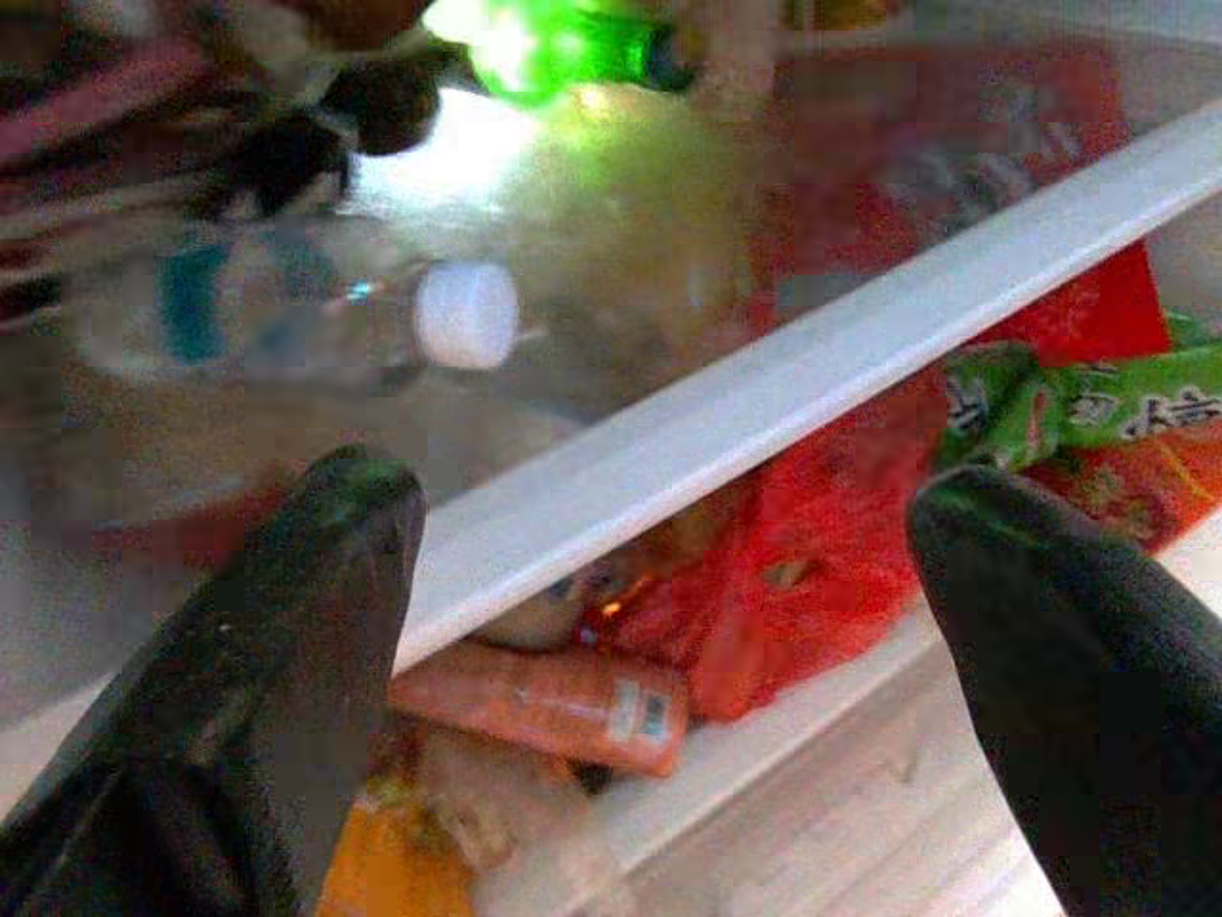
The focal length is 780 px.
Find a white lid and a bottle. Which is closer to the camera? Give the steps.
White lid: pixel (464, 297), depth ≈ 20.9 cm
Bottle: pixel (583, 705), depth ≈ 32.5 cm
Comparison: 20.9 < 32.5
Answer: white lid
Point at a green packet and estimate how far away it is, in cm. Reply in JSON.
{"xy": [1020, 409], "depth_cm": 34.9}
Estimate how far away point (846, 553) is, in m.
0.330
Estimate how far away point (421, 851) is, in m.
0.296
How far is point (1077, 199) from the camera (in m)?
0.263
